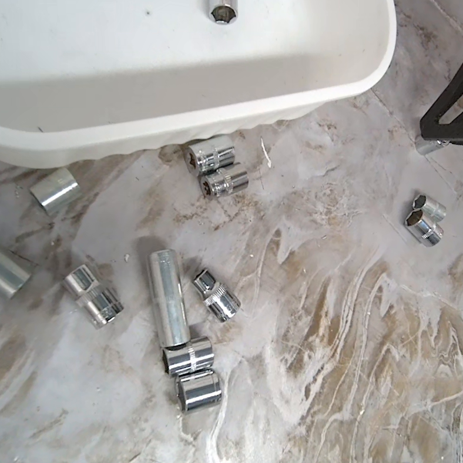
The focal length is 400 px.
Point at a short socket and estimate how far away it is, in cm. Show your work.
Pixel: (222, 302)
Opposite edges: (196, 276), (234, 315)
Size in pixels = sqrt((234 - 196)^2 + (315 - 276)^2) = 54 px
Real size: about 2.9 cm
Distance = focal length * real size / size in pixels = 400 * 2.9 / 54 = 21.5 cm
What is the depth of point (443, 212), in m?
0.312
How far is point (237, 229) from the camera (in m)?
0.244
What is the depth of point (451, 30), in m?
0.352
